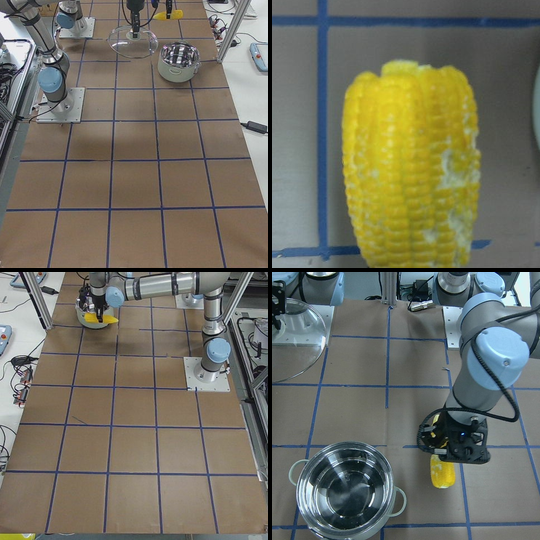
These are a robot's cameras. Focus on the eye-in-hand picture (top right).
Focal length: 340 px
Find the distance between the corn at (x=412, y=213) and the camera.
Estimated at 10.7cm.

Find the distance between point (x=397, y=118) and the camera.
Estimated at 10.5cm.

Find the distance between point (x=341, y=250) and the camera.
Estimated at 36.0cm.

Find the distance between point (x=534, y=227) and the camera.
Estimated at 38.8cm.

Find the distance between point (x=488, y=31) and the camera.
Estimated at 36.7cm.

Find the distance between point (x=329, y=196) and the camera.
Estimated at 35.4cm.

